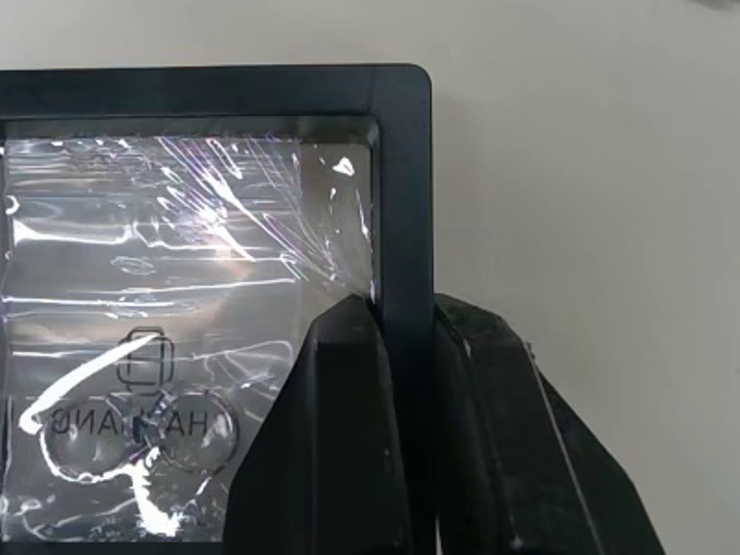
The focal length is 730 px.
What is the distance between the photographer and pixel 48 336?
9.4 centimetres

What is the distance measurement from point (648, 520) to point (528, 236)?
0.158 feet

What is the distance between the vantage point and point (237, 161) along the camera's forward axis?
96 millimetres

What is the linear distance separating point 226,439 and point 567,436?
45 mm

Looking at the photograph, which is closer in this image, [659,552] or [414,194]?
[659,552]

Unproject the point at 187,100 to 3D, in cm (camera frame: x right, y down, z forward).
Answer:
(-2.3, -2.2, 8.9)

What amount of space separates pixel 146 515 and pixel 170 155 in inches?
1.87

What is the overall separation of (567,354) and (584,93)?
3.8 centimetres

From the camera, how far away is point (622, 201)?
0.105 metres

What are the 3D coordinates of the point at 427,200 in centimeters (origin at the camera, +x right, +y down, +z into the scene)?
(0.7, -1.0, 8.9)

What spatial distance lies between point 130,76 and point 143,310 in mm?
30

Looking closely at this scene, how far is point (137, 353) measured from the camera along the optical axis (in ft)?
0.311

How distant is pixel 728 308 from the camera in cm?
10.5

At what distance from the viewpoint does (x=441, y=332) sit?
0.087 metres

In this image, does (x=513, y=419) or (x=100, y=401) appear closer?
(x=513, y=419)

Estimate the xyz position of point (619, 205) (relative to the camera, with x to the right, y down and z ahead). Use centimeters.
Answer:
(3.5, -1.0, 10.5)

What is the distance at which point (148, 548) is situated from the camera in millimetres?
94

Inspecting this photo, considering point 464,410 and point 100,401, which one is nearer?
point 464,410

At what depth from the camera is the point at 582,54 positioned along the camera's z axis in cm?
10.6

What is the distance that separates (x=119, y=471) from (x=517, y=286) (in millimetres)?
59

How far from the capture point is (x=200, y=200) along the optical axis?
0.096 m
